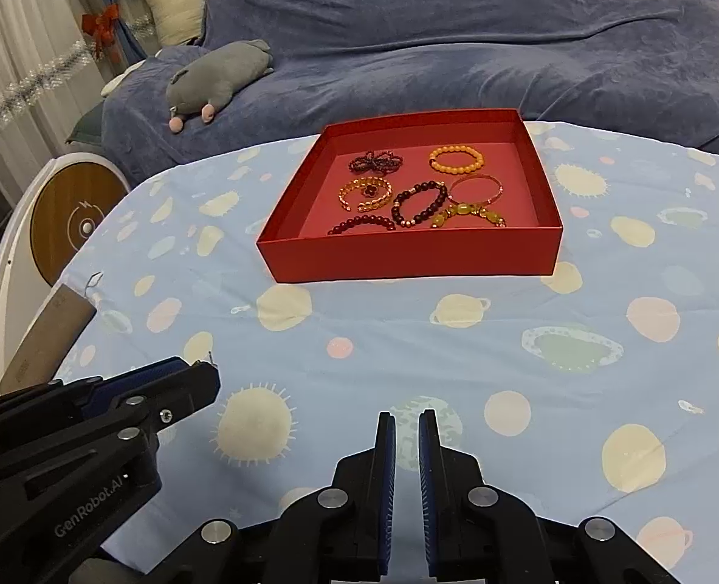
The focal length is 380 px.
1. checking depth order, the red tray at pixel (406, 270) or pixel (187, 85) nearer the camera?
red tray at pixel (406, 270)
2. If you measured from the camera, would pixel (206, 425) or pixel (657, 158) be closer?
pixel (206, 425)
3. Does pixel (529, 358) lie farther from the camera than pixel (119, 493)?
Yes.
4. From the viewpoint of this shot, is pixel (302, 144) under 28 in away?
Yes.
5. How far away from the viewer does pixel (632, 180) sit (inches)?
13.1
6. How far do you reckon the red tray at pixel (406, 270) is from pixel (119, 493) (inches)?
10.1
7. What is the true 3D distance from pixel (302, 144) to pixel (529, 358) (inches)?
18.3
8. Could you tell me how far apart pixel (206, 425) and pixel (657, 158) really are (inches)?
22.9
